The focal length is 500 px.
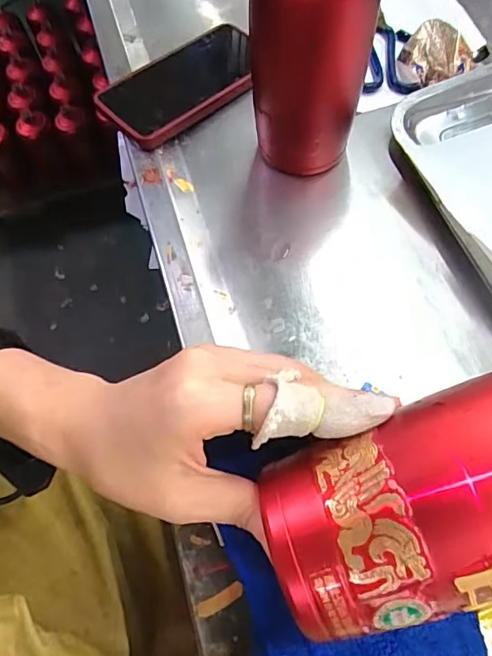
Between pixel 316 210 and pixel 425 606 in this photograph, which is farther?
pixel 316 210

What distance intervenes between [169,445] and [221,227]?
0.225 m

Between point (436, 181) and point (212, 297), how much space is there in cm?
23.3

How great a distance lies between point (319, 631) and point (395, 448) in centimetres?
8.0

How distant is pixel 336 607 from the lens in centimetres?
21.0

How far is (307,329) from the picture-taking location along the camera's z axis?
0.359 m

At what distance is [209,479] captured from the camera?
23.4cm

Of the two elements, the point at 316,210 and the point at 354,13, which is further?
the point at 316,210

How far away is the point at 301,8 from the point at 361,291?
190 mm

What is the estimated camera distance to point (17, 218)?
123.7 cm

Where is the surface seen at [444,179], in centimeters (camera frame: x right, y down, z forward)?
(17.7, -13.3, 43.7)

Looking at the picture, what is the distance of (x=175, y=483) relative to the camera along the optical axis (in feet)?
0.758

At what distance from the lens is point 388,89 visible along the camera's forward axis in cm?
46.8

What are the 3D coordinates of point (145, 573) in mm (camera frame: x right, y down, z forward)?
(-78, 190, 402)

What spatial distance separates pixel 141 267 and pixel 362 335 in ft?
3.064

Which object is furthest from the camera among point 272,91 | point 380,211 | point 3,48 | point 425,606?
point 3,48

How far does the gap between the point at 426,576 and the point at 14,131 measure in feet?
3.815

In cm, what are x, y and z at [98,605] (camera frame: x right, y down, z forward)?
(-9.6, 18.1, 33.9)

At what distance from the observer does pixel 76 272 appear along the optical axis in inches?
48.50

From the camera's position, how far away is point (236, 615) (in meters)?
0.272

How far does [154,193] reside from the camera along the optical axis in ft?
1.361

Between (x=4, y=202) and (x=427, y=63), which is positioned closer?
(x=427, y=63)

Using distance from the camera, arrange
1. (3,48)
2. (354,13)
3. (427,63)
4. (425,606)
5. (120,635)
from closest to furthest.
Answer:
(425,606) < (354,13) < (120,635) < (427,63) < (3,48)
